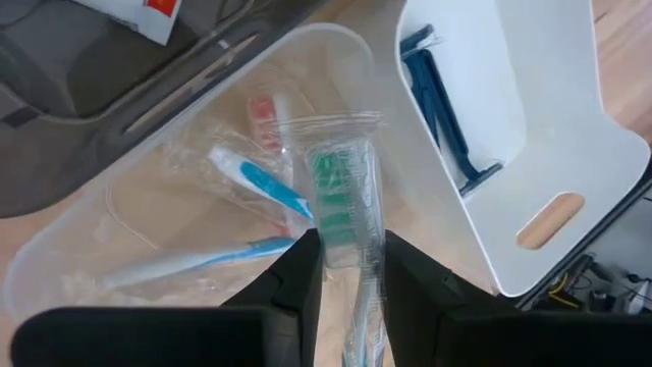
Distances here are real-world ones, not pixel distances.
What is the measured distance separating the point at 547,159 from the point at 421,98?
0.125 metres

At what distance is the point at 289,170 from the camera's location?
0.187 meters

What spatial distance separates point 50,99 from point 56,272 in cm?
9.6

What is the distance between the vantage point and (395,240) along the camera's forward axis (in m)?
0.094

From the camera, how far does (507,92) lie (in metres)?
0.252

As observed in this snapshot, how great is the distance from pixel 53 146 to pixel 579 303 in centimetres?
282.8

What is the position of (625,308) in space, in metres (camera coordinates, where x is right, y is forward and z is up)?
(2.121, 2.291, -0.854)

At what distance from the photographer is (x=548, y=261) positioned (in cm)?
21.4

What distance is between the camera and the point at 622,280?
246.3 centimetres

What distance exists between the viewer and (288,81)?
18.2 cm

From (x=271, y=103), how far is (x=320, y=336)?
205mm

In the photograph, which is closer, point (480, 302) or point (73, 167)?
point (480, 302)

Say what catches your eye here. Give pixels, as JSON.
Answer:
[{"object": "clear tray", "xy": [121, 220]}]

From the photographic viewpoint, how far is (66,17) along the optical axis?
14.1 cm

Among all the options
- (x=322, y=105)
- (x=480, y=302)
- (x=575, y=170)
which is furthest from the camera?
(x=575, y=170)

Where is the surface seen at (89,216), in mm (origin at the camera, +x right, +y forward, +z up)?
(-126, 176, -16)

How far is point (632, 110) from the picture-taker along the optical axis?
0.344 m

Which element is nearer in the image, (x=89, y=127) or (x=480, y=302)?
(x=480, y=302)
